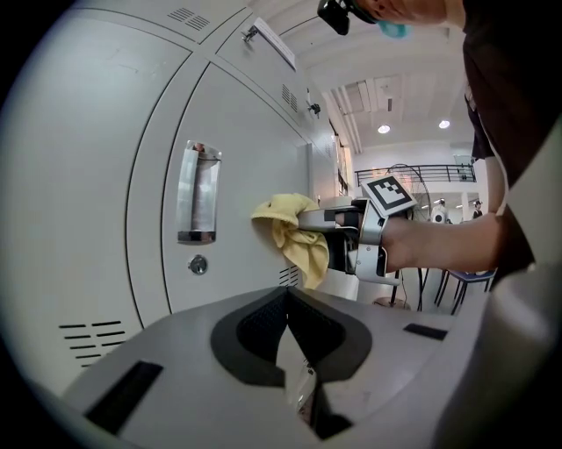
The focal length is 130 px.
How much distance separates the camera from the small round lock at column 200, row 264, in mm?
125
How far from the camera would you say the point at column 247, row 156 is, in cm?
17.6
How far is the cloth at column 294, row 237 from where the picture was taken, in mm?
219
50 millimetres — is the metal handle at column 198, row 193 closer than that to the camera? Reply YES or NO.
NO.
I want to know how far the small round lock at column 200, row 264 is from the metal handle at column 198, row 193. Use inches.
3.0
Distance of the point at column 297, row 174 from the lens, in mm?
291
